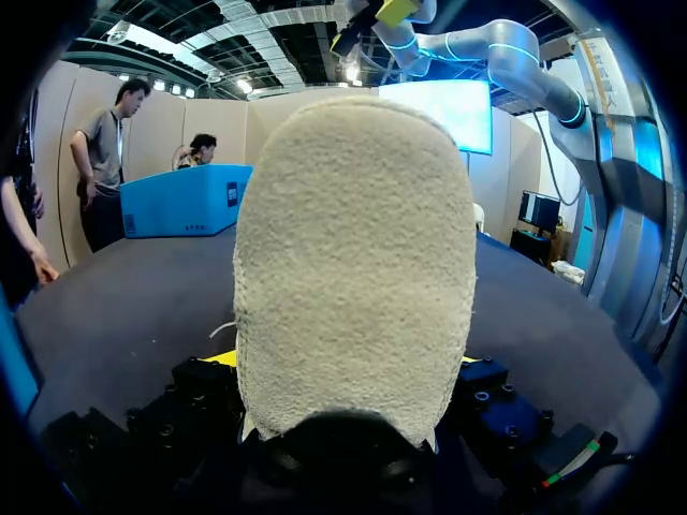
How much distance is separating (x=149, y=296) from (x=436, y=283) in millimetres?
265

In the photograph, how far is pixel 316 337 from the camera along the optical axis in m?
0.047

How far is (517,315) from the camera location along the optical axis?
17.7 centimetres

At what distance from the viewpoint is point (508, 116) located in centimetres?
159.7

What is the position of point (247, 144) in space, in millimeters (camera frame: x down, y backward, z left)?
(-1429, -2300, 1126)

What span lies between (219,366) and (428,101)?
6.929 feet

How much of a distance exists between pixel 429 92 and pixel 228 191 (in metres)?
1.889

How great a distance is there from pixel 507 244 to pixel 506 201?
0.508m

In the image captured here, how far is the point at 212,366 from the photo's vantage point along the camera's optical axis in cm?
6.6

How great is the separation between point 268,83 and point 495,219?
506.4 centimetres

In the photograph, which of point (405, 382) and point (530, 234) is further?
point (530, 234)

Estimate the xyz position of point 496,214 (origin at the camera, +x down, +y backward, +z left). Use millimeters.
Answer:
(-537, -2026, -1703)

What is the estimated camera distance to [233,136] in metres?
2.164

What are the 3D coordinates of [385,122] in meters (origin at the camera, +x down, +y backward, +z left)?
(-0.032, -0.044, -0.010)

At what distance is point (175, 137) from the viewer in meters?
1.645

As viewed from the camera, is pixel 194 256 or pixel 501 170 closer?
pixel 194 256

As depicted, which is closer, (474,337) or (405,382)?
(405,382)

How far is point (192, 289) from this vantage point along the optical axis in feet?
0.670

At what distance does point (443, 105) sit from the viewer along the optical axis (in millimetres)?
1383

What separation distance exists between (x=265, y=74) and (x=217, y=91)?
3.721ft

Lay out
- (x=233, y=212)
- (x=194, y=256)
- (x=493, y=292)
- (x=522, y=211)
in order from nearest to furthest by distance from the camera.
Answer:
(x=493, y=292) < (x=194, y=256) < (x=233, y=212) < (x=522, y=211)

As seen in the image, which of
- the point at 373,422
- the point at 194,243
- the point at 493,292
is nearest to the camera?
the point at 373,422

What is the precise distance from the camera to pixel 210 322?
160 millimetres
